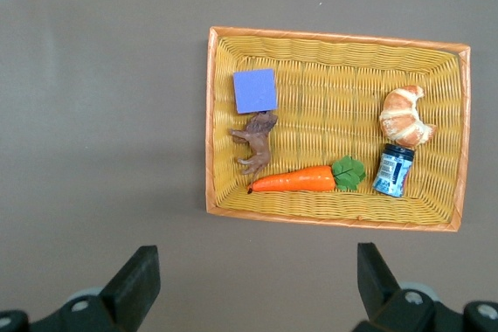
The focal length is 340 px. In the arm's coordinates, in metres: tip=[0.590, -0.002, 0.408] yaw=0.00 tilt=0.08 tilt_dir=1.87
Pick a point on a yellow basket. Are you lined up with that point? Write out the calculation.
Yellow basket: pixel (336, 38)
Going straight down, the gripper lands at: (279, 153)
Offset right in the image ≈ 0.087 m
Offset up in the image ≈ 0.174 m
Image right, in the arm's axes = (cos(yaw), sin(yaw)) = (cos(0.00), sin(0.00)) = (1.000, 0.000)
Image up, in the arm's axes = (-sin(yaw), cos(yaw)) = (0.000, 1.000)
Move = offset right * image right + offset up * image up = 0.087 * (1.000, 0.000) + 0.174 * (0.000, 1.000) = (0.087, 0.174) m
Goal = tip + move = (0.590, -0.002) + (0.087, 0.174) = (0.677, 0.172) m
Distance to move = sqrt(0.087^2 + 0.174^2) = 0.195 m
Lined up (within 0.02 m)? 0.195 >= 0.02, so no
